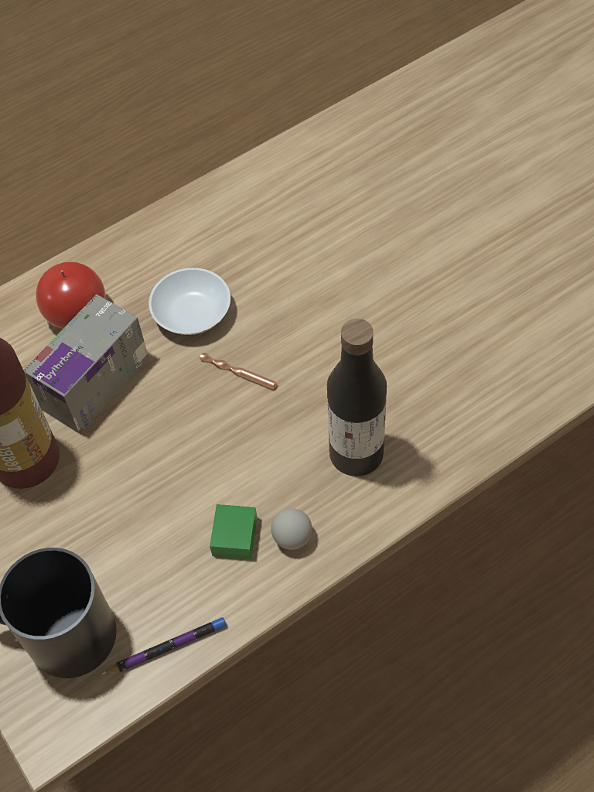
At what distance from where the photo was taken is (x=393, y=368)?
128.2 cm

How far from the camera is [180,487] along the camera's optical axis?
1.212m

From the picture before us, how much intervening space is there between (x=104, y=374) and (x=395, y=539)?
0.369 m

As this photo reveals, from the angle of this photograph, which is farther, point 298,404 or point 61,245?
point 61,245

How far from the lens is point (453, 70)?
1.536 metres

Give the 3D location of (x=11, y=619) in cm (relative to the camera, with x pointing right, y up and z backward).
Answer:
(-27.3, -21.3, -106.3)

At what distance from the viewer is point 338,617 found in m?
1.936

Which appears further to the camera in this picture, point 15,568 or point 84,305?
point 84,305

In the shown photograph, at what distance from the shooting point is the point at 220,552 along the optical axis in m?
1.158

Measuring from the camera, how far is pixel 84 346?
1218 millimetres

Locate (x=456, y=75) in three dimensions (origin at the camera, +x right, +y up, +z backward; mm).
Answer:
(220, 442, -1531)

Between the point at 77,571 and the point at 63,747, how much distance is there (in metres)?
0.167

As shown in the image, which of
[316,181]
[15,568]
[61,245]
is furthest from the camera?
[61,245]

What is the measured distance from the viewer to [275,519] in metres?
1.149

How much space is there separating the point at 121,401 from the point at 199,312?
0.148 m

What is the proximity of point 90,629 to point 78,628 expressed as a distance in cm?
2.3

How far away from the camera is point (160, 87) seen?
2.653 metres
